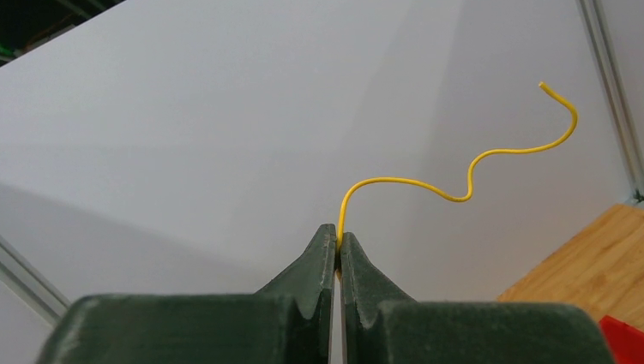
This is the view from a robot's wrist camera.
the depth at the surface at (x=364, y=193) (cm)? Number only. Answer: 74.7
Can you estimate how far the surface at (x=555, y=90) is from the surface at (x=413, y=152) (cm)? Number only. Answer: 37.2
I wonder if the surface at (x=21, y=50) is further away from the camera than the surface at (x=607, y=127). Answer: Yes
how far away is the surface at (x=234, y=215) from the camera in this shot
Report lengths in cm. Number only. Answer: 68.8
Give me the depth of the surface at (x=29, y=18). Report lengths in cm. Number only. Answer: 260.4
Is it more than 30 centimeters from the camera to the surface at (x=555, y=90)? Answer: Yes
